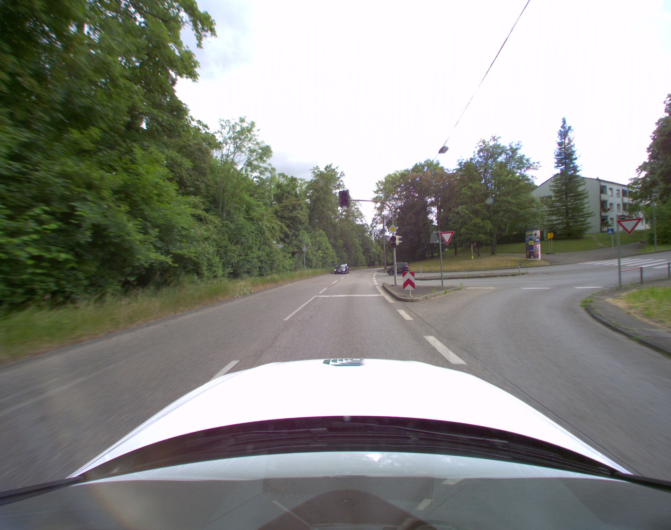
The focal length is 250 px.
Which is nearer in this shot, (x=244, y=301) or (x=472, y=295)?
(x=244, y=301)

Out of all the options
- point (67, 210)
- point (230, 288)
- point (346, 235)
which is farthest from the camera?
point (346, 235)

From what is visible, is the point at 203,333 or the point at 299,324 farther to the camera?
the point at 299,324

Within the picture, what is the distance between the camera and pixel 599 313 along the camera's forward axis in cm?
757

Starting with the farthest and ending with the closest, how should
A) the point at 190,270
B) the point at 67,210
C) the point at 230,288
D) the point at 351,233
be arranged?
the point at 351,233 → the point at 230,288 → the point at 190,270 → the point at 67,210

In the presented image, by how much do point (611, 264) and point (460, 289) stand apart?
18629mm

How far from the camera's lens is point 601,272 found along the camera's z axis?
61.1ft

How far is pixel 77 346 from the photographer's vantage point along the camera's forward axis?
4696 mm

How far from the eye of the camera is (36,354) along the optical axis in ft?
13.8

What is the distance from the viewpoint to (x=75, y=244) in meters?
5.82

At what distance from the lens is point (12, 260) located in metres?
4.93

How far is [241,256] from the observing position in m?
15.2

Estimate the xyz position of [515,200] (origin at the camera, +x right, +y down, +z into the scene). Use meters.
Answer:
(22.84, -8.15, 32.70)

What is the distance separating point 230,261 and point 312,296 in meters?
5.09

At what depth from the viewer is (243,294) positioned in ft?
39.9

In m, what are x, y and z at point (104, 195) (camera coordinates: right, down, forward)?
(-5.84, -1.66, 6.24)

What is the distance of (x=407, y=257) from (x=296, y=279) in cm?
3600

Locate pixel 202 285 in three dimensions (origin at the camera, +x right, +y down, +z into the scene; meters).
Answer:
(-5.36, 0.85, 9.75)

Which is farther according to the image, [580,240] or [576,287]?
[580,240]

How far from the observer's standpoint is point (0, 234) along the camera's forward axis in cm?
442

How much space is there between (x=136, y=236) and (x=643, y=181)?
62.7m

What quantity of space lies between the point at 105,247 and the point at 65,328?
287cm

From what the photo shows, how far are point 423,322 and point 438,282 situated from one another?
13479 millimetres
